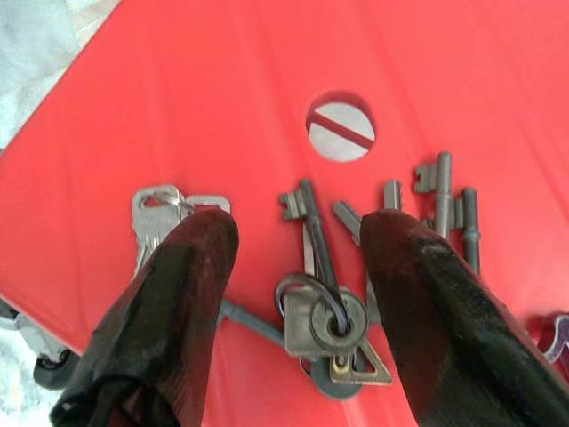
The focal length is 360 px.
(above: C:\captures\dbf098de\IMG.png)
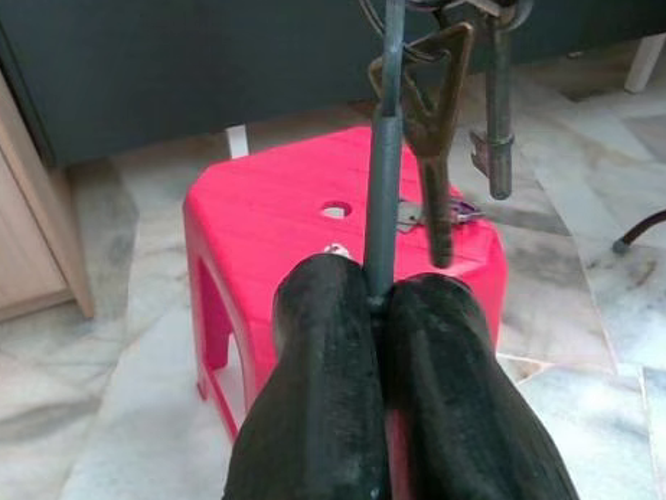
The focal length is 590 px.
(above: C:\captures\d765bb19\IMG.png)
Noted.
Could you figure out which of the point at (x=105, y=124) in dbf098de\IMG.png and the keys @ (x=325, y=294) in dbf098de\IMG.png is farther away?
the point at (x=105, y=124) in dbf098de\IMG.png
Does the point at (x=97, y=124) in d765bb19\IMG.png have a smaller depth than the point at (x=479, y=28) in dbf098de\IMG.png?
no
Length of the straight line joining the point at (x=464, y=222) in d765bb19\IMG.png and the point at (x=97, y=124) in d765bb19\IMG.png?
71.3 cm
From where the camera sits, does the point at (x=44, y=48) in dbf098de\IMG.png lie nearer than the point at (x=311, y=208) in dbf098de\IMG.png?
no
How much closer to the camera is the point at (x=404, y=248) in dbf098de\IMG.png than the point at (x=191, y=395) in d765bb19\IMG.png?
89.4 cm
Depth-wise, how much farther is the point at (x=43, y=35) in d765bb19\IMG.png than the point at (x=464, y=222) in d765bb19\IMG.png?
29.2 cm
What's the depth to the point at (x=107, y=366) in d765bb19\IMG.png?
100.6 cm
